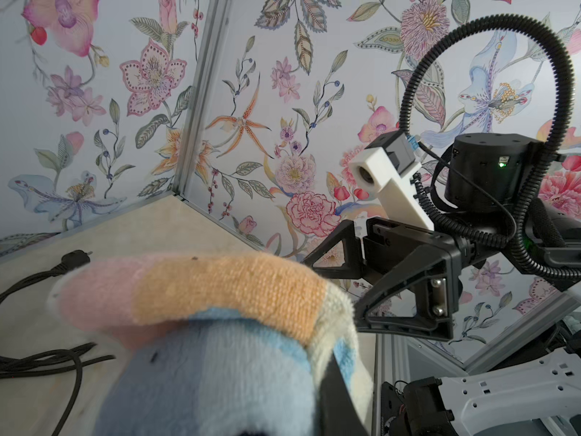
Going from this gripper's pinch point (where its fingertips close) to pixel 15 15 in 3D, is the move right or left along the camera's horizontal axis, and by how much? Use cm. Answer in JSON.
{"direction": "left", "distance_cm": 36.4}

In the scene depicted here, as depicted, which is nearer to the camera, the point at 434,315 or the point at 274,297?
the point at 274,297

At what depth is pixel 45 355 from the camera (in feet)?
1.202

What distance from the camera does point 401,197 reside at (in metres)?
0.207

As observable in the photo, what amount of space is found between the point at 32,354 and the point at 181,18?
62.8 cm

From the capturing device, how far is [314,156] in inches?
25.63

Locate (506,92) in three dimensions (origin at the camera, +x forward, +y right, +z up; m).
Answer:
(0.470, 0.440, 0.238)

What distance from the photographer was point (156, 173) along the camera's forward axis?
715mm

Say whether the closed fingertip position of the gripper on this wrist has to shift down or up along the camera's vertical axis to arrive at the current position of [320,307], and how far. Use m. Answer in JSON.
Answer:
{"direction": "up", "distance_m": 0.022}

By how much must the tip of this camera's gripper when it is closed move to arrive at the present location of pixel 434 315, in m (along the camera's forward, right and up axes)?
(0.080, 0.101, -0.019)

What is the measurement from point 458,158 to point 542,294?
633 millimetres

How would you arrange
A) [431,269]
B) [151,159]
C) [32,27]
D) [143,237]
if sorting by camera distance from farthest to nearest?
1. [151,159]
2. [143,237]
3. [32,27]
4. [431,269]

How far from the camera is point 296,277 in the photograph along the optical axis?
0.081 metres

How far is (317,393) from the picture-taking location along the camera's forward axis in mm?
66

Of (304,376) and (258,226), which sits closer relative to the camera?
(304,376)

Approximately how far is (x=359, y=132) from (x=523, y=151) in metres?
0.431

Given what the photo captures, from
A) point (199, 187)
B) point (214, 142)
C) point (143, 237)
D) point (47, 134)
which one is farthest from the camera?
point (199, 187)

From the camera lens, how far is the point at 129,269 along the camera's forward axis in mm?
90

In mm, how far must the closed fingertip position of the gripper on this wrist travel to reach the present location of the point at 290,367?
30

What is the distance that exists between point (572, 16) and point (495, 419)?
651 millimetres

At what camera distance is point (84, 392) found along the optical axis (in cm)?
35.9

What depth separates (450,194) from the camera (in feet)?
0.762

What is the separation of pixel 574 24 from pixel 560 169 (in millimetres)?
250

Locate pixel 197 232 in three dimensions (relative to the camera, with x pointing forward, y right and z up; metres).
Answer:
(0.685, -0.253, -0.036)

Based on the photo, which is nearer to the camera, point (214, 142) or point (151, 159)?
point (151, 159)

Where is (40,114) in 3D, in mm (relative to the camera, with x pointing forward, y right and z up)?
(408, -401, 156)

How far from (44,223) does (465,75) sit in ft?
2.936
